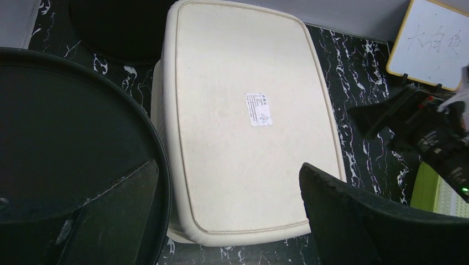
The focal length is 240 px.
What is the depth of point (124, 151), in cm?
20.0
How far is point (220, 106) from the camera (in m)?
0.303
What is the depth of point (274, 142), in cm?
31.1
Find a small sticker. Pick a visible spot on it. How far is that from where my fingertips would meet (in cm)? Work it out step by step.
Where the fingertips would meet: at (227, 165), depth: about 14.9 cm
Small sticker: at (258, 109), depth: about 31.9 cm
Forward = object depth - fingertip depth = 31.9 - 14.9 = 17.0 cm
Right of the fingertips: about 4.0 cm
Down from the fingertips: about -5.3 cm
Distance = sqrt(forward^2 + right^2 + down^2) = sqrt(17.0^2 + 4.0^2 + (-5.3)^2) = 18.3 cm
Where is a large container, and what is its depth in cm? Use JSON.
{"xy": [222, 66], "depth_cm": 32.1}
